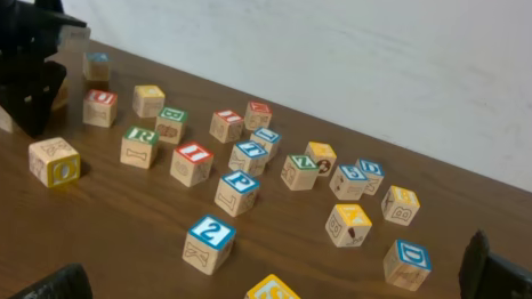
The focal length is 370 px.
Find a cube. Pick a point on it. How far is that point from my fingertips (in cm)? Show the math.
Where the fingertips would meet: at (268, 291), depth ≈ 9.5 cm
Cube: at (53, 155), depth ≈ 31.5 cm
Ahead = object depth - fingertip depth = 31.5 - 9.5 = 22.0 cm
Right of the fingertips ≈ -18.4 cm
Down from the fingertips ≈ -3.5 cm
Total distance = sqrt(ahead^2 + right^2 + down^2) = sqrt(22.0^2 + (-18.4)^2 + (-3.5)^2) = 28.9 cm
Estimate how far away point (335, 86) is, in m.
0.584
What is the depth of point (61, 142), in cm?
33.3
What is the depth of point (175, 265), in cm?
29.4
